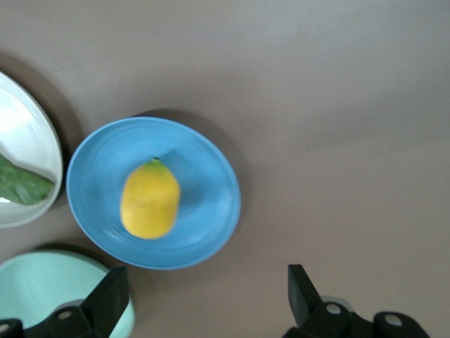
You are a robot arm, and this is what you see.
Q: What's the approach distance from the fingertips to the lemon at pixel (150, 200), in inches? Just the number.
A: 4.4
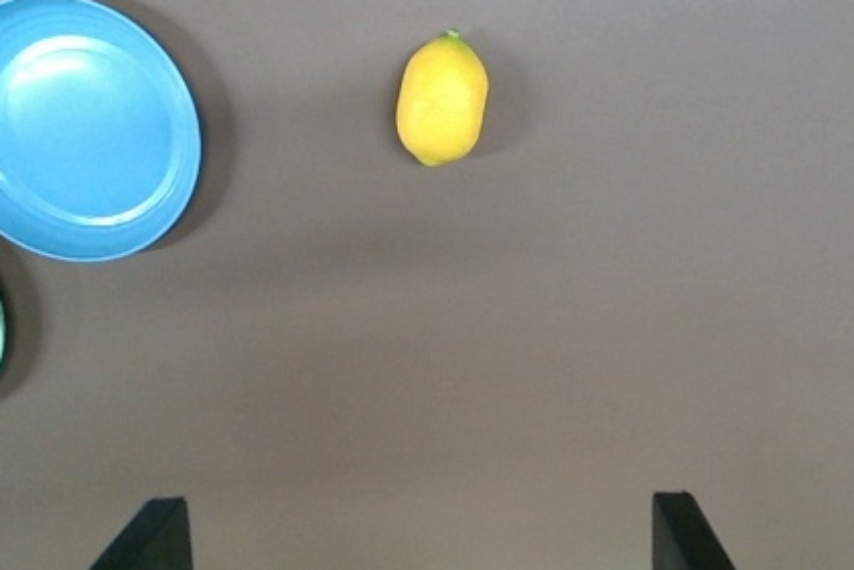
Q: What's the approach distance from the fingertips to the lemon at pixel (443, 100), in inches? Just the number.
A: 14.4
